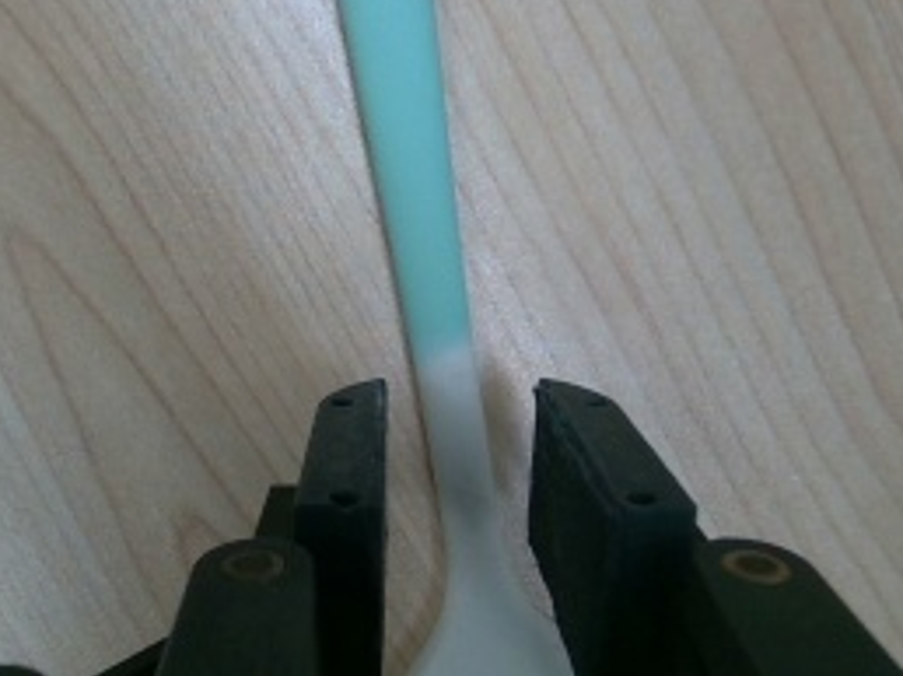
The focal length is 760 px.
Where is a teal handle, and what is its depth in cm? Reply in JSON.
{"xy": [428, 257], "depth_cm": 11.6}
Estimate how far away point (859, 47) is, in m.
0.12
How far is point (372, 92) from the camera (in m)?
0.11
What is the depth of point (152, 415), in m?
0.12
